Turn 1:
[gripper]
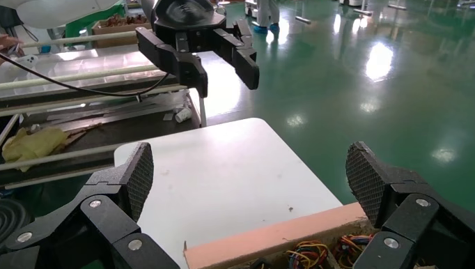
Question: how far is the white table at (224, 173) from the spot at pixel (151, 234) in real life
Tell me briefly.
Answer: About 290 millimeters, straight-line.

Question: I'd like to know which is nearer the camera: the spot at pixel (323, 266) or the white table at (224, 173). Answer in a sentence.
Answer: That would be the spot at pixel (323, 266).

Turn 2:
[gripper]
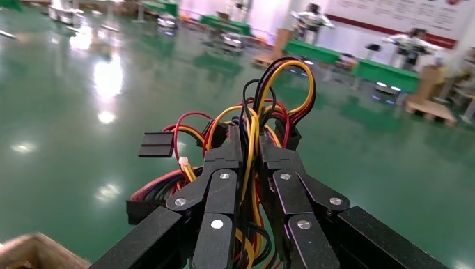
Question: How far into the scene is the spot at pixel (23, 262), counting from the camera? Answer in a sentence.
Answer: It's about 525 millimeters away.

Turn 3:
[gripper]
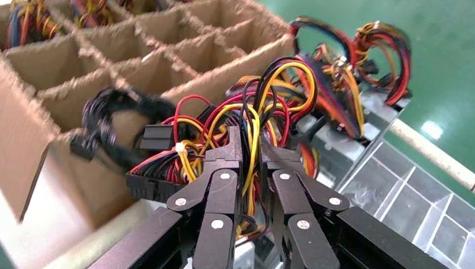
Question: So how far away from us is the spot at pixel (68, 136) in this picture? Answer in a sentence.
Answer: I'd estimate 296 millimeters.

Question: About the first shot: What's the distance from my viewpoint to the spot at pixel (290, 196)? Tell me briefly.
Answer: Looks like 854 millimeters.

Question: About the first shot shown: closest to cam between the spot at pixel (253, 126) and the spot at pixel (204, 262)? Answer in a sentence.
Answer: The spot at pixel (204, 262) sits closer.

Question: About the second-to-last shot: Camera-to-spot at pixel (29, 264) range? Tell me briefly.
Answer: Roughly 534 millimeters.

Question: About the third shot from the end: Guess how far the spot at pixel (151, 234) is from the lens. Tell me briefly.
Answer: 744 millimeters or so.

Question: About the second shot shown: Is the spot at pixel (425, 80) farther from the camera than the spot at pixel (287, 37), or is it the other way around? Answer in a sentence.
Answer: The spot at pixel (287, 37) is farther.

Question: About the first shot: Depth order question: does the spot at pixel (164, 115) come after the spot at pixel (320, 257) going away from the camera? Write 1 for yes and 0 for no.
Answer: 1

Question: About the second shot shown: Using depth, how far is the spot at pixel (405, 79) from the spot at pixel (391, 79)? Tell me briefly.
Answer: 205 millimeters

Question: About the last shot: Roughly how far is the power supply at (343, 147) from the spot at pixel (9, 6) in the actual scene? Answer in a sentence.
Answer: It comes to 496 millimeters.

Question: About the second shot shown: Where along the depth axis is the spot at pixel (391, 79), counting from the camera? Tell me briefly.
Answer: Somewhere near 5372 millimeters.

